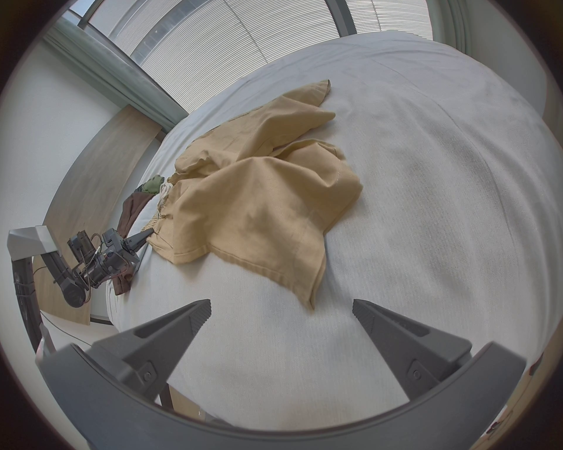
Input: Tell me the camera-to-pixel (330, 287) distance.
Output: Its depth is about 4.9 inches.
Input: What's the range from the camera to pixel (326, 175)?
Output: 5.7 inches or so.
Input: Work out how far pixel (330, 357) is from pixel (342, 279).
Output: I'd say 2.8 inches.
